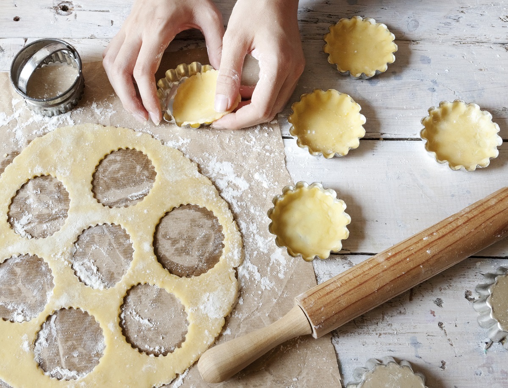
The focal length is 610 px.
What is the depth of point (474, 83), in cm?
62.3
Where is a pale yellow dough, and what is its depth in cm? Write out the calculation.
Location: (309, 222)
Edges: (274, 205), (345, 238)
Apparent span = sqrt((345 - 274)**2 + (238 - 205)**2) = 78 px
True span ~ 7.2 cm
Distance from the camera = focal length * true span / apparent span = 610 * 7.2 / 78 = 56.3 cm
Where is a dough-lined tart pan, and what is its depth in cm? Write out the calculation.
Location: (190, 95)
Edges: (165, 76), (219, 118)
Apparent span = sqrt((219 - 165)**2 + (118 - 76)**2) = 68 px
True span ~ 6.6 cm
Distance from the camera = focal length * true span / apparent span = 610 * 6.6 / 68 = 59.2 cm
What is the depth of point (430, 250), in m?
0.517
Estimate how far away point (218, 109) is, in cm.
56.1
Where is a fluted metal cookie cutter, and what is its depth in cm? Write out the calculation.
Location: (42, 59)
Edges: (31, 42), (65, 111)
Apparent span = sqrt((65 - 31)**2 + (111 - 42)**2) = 77 px
True span ~ 7.4 cm
Distance from the camera = focal length * true span / apparent span = 610 * 7.4 / 77 = 58.6 cm
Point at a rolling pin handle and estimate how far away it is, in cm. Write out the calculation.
Location: (251, 346)
Edges: (200, 372), (306, 317)
Apparent span = sqrt((306 - 200)**2 + (372 - 317)**2) = 119 px
True span ~ 9.9 cm
Distance from the camera = focal length * true span / apparent span = 610 * 9.9 / 119 = 50.7 cm
